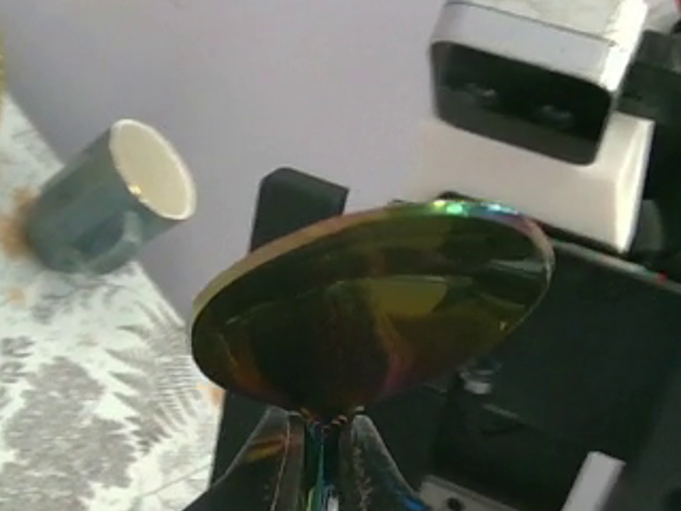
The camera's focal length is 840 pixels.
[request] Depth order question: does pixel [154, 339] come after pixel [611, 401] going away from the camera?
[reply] yes
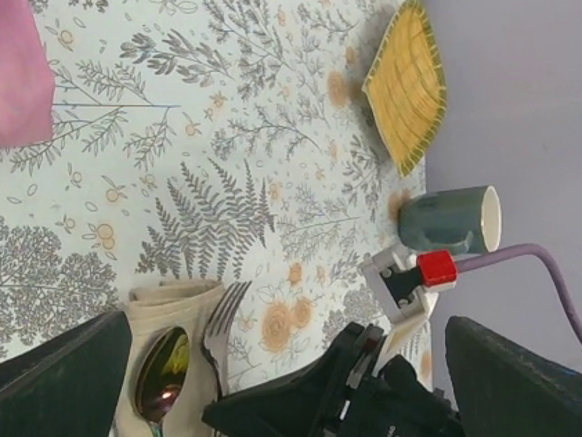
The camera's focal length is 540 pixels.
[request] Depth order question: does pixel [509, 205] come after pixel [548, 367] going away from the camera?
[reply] yes
